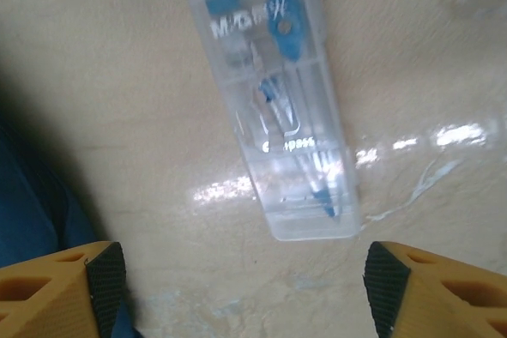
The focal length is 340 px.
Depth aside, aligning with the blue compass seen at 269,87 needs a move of 9 millimetres right and 30 millimetres up.
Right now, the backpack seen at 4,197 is 126 millimetres from the gripper tips.
